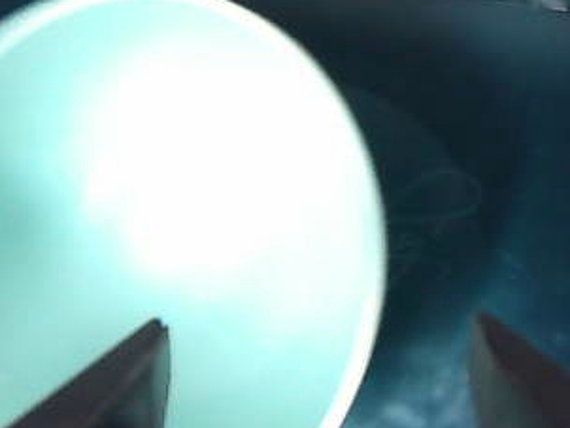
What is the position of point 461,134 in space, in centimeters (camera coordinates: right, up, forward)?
(4.5, 2.0, 21.5)

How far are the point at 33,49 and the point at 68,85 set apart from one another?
0.014m

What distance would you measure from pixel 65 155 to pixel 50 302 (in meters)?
0.039

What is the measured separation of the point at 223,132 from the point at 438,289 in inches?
2.72

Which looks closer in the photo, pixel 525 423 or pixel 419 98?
pixel 525 423

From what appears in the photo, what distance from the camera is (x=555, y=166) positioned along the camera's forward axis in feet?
0.676

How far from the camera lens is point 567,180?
0.205 metres

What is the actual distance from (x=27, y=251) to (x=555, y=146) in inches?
5.39

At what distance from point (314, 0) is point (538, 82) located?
0.212 feet

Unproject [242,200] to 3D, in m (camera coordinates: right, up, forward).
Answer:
(-0.011, 0.004, 0.229)

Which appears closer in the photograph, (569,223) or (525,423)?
(525,423)

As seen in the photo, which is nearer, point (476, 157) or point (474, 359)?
point (474, 359)

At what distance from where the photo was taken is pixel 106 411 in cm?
9.7

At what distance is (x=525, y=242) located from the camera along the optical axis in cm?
20.8

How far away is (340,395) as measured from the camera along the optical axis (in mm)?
167

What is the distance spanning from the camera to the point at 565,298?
0.669 feet

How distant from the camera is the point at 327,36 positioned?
228mm

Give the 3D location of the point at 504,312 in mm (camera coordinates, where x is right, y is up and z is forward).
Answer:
(54, -24, 209)

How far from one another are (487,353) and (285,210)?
116mm

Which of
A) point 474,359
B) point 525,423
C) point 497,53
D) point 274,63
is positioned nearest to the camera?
point 525,423

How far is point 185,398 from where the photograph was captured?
0.729 feet

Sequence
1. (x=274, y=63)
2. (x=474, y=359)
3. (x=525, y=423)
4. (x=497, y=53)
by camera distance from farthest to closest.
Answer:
(x=497, y=53)
(x=274, y=63)
(x=474, y=359)
(x=525, y=423)

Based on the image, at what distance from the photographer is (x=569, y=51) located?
20.6cm
